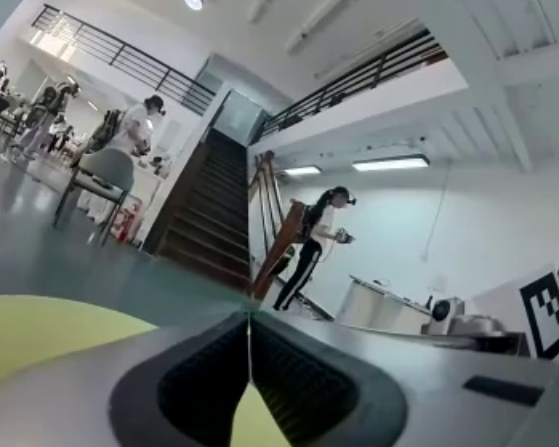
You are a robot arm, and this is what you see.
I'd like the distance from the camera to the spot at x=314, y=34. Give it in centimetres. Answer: 538.5 cm.
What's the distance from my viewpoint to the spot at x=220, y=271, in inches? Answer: 108.5 in.
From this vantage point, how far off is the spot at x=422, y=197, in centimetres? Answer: 293.2 cm.
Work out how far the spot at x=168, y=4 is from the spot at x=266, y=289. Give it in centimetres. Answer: 752.0 cm.
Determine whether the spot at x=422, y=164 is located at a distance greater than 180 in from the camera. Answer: No.
